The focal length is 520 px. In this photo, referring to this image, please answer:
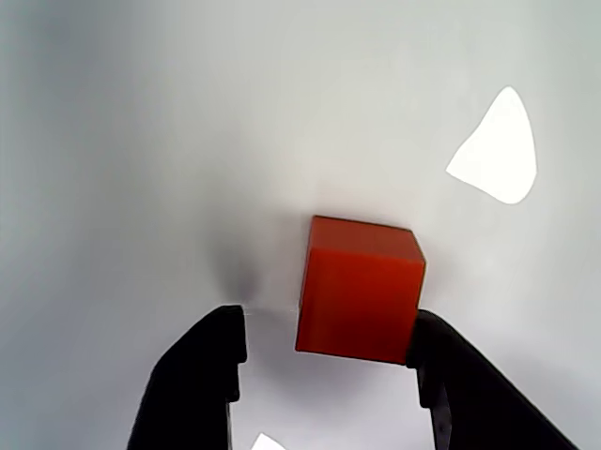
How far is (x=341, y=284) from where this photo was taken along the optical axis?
0.096m

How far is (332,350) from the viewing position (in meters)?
0.099

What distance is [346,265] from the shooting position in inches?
3.77

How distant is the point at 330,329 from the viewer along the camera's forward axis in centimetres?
9.8

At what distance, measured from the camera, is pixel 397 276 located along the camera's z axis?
96 mm

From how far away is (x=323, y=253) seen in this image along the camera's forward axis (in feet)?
0.313

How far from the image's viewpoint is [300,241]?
113 mm

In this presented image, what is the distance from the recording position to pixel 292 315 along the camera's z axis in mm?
116

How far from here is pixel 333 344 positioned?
0.324 feet
